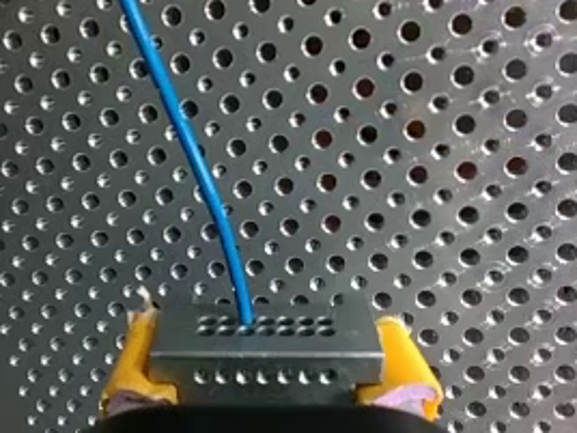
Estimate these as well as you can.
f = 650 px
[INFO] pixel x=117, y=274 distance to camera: 33.5 centimetres
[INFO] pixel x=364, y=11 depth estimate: 27.4 centimetres
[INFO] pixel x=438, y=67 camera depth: 27.6 centimetres
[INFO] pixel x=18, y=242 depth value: 33.9 centimetres
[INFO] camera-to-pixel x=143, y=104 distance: 30.3 centimetres
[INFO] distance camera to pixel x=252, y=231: 31.7 centimetres
